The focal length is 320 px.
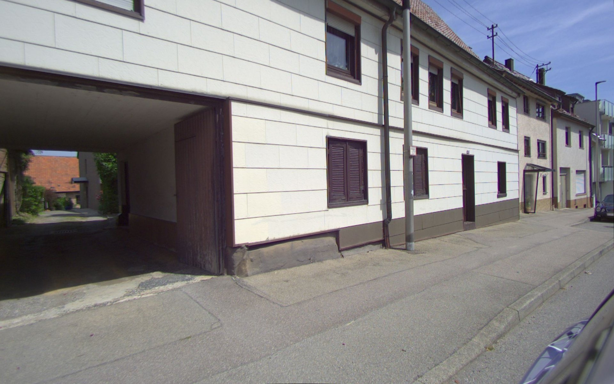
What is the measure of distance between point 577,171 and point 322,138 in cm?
2736

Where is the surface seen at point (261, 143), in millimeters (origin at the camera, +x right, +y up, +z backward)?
(-623, 637, -4736)

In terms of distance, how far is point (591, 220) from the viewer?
15.6 metres

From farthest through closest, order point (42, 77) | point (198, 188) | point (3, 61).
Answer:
point (198, 188), point (42, 77), point (3, 61)

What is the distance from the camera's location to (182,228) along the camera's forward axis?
5.35 metres

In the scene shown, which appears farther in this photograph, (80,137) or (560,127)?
(560,127)

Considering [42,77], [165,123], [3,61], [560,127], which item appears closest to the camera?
[3,61]

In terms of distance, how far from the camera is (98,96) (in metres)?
4.11

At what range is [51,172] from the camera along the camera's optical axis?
139 feet

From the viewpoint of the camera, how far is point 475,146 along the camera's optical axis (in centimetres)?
1017

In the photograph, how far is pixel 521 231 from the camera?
9852mm

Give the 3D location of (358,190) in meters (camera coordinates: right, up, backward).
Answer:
(1.09, -0.04, -6.25)

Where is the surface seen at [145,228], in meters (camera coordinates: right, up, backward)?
(-3.85, -0.94, -7.78)

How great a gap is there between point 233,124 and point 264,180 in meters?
0.90

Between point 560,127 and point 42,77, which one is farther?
point 560,127

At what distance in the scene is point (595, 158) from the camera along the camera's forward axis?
2674 centimetres

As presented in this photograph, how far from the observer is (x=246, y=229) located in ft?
14.9

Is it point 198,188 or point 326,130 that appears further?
point 326,130

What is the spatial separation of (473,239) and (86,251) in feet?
29.7

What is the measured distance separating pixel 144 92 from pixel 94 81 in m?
0.51

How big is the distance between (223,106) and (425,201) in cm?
568

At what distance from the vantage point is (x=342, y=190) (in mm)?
6037

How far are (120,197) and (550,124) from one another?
24534 mm
